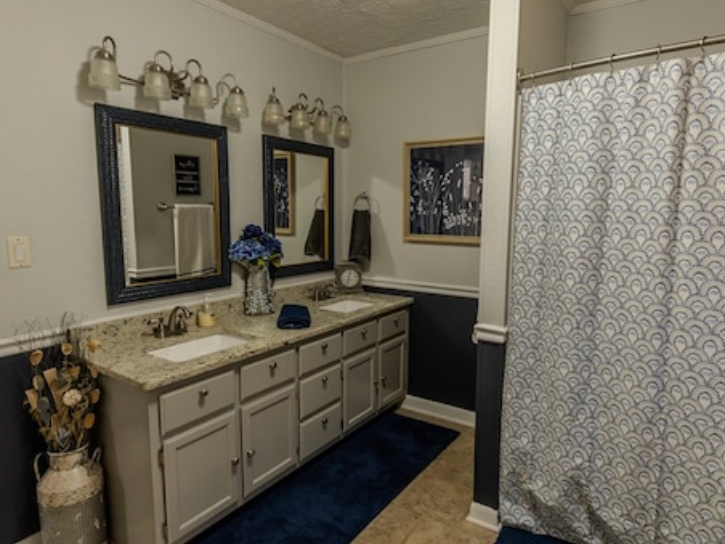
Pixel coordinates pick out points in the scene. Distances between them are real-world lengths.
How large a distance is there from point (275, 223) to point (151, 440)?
1573 millimetres

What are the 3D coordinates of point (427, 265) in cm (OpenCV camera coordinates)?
(45, -5, 320)

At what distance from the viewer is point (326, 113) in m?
3.24

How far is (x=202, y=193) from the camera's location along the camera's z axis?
8.26ft

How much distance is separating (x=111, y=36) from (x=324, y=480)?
2.37m

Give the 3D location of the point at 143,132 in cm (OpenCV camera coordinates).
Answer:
(-104, -66, 221)

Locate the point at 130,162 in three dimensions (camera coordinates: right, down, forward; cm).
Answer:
(-108, -51, 218)

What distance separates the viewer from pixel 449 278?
312cm

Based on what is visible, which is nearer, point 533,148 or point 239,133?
point 533,148

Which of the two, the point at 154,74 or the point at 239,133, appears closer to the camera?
the point at 154,74

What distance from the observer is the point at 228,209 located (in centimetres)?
265

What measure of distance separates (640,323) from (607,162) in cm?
61

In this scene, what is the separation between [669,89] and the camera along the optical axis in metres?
1.57

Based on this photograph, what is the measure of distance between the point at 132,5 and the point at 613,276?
7.88 feet

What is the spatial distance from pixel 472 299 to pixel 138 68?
2.27m

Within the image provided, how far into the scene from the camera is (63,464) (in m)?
1.81

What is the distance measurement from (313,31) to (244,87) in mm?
604

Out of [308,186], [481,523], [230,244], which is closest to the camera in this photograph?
[481,523]

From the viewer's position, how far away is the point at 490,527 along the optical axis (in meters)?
2.10

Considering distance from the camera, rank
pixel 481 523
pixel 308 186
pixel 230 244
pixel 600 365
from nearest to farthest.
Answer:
pixel 600 365, pixel 481 523, pixel 230 244, pixel 308 186

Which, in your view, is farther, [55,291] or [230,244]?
[230,244]

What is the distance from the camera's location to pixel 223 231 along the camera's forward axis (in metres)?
2.63

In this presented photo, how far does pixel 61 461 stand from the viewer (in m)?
1.81
